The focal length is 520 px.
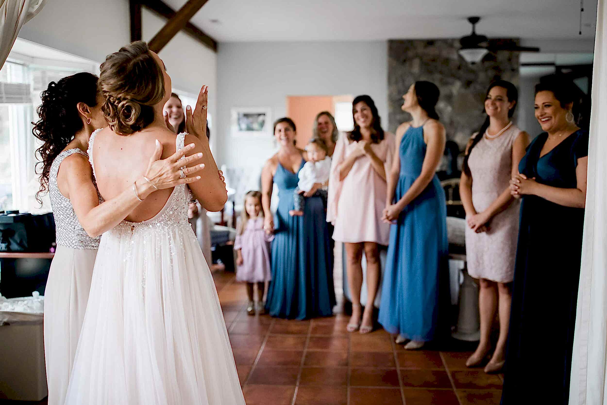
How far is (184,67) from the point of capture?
22.6 ft

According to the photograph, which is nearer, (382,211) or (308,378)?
(308,378)

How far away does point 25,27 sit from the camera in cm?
331

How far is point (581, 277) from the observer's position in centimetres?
179

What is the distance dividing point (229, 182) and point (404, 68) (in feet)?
10.8

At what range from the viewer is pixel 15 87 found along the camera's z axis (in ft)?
11.4

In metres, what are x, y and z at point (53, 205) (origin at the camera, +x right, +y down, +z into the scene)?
(-1.00, 0.01, 2.09)

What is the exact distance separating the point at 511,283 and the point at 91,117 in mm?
2297

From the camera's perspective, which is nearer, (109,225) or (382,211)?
(109,225)

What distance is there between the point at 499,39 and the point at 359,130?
5.64 meters

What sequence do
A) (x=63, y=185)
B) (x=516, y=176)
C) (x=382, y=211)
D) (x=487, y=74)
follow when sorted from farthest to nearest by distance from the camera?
1. (x=487, y=74)
2. (x=382, y=211)
3. (x=516, y=176)
4. (x=63, y=185)

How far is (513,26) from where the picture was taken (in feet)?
24.5

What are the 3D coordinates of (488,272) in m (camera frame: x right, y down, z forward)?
(1.03, 0.39, 2.89)

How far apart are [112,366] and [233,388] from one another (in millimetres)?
396

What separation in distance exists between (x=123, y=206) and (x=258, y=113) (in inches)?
279

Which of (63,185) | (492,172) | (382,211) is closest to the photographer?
(63,185)

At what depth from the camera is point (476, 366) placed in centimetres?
306

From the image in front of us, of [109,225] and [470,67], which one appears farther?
[470,67]

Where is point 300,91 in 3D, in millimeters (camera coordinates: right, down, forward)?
(-49, -1788, 8391)

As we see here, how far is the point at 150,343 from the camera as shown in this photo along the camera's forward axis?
1577 millimetres

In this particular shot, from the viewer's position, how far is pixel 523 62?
9867mm

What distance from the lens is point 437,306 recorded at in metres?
3.30

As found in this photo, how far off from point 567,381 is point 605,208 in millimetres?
709
